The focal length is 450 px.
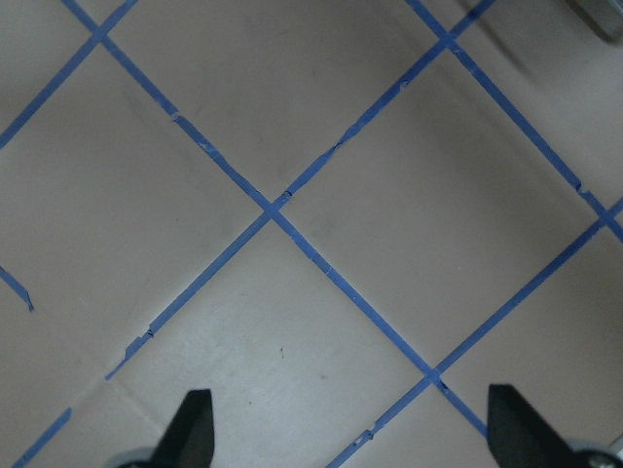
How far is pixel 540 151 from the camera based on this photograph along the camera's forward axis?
1.459 feet

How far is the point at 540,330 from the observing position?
0.465 meters

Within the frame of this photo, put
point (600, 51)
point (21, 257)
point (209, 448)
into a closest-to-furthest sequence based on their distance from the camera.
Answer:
point (209, 448)
point (600, 51)
point (21, 257)

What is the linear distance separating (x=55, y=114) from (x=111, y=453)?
0.358 metres

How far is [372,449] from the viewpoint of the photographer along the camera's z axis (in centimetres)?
48.1

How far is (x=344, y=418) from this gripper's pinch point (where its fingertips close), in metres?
0.347

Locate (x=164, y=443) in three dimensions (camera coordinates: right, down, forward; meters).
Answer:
(-0.037, 0.052, 0.113)

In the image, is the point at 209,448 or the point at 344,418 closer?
the point at 209,448

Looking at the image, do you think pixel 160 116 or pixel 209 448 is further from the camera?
pixel 160 116

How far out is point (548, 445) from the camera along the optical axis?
11.0cm

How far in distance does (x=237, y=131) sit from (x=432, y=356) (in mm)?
303

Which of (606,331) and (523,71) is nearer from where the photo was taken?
(523,71)

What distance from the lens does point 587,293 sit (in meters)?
0.460

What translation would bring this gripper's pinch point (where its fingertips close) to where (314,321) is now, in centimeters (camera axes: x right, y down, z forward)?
(-1.0, 3.2, 30.6)

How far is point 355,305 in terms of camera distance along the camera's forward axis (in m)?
0.464

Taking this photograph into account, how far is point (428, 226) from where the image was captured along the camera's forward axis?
0.454 metres

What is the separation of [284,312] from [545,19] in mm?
382

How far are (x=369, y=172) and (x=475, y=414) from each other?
0.278 meters

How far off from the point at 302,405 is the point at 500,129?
34.5 centimetres

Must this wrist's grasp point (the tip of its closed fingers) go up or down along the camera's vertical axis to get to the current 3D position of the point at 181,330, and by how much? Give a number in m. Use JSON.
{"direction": "down", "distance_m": 0.041}

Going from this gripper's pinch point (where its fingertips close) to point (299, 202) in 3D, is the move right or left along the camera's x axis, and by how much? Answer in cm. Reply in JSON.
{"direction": "left", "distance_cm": 2.6}

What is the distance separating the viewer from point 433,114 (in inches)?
17.39

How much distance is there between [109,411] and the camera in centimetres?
48.0

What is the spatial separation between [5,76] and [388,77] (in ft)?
1.234

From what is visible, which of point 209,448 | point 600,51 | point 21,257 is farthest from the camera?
point 21,257

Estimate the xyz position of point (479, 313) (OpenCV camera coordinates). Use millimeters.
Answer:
(170, 81, 464)

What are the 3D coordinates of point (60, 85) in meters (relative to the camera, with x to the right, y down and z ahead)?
(-0.248, -0.146, 0.442)
